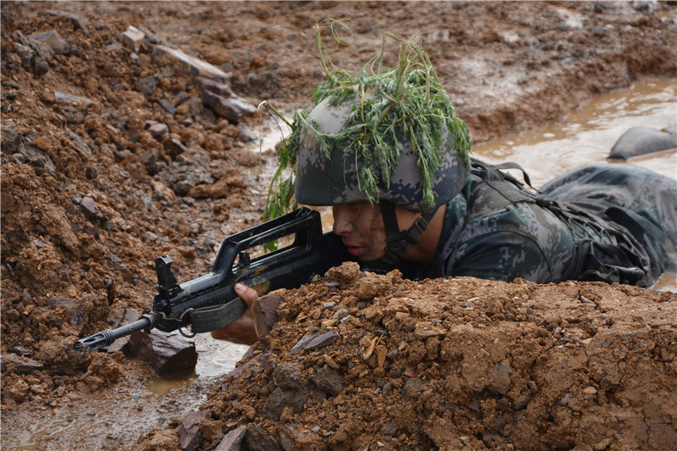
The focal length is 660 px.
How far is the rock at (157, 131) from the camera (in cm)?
626.2
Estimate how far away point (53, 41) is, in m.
6.398
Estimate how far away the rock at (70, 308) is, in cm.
388.5
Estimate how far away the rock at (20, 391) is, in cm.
350.4
